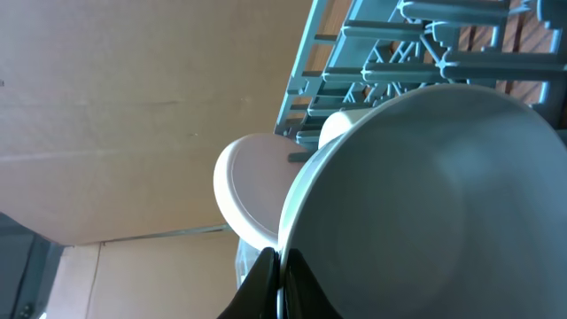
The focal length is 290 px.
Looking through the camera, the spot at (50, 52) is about 44.1 cm away.
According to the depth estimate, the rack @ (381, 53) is 31.7 cm from the camera.
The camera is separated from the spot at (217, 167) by 37.2 cm.
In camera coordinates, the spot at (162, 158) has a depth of 72.0 cm.
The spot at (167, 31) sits 44.8 cm from the camera.
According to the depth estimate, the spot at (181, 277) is 122.6 cm from the camera.
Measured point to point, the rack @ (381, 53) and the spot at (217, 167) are 23.8 cm apart.
